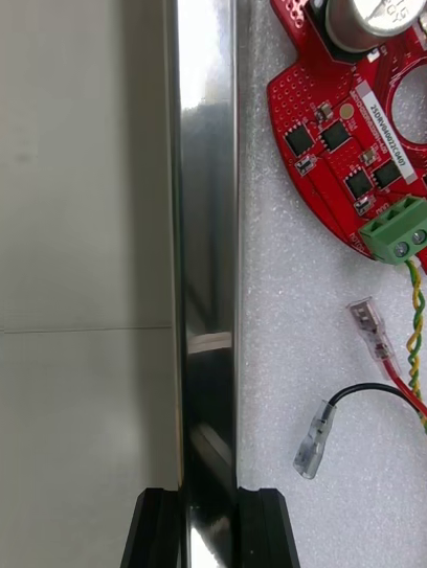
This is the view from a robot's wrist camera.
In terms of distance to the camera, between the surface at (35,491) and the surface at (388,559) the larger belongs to the surface at (388,559).
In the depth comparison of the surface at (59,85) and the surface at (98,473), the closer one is the surface at (59,85).
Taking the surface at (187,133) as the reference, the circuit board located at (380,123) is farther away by 3.6 cm.
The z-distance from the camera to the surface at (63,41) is 10.3 cm.
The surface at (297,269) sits 13.1 cm from the camera.
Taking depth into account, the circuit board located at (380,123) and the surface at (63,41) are 8.7 cm apart.
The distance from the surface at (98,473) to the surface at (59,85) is 11.3 cm.
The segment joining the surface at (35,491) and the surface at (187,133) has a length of 11.6 cm.
